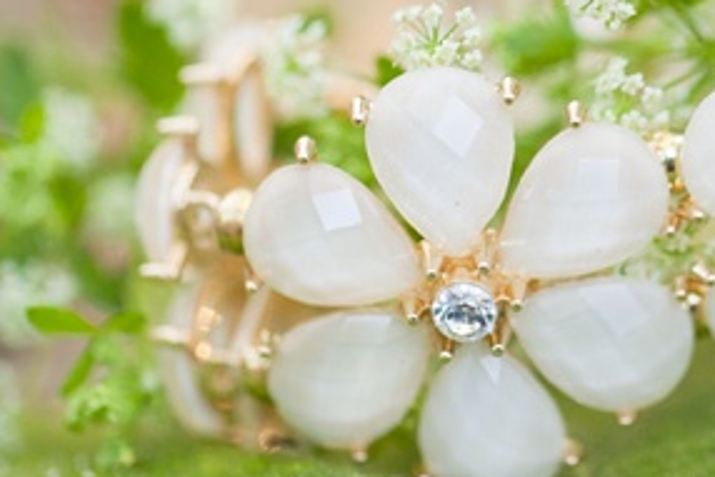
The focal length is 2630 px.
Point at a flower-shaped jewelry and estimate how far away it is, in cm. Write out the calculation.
Pixel: (468, 283)
Edge pixels: (248, 258), (688, 318)
Span in pixels = sqrt((688 - 248)**2 + (318 - 258)**2) = 444 px
Physical span ~ 3.1 cm
Depth = focal length * physical span / span in pixels = 2630 * 3.1 / 444 = 18.4 cm
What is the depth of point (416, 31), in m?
0.18
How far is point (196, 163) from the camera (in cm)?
19.2
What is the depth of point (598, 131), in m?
0.18
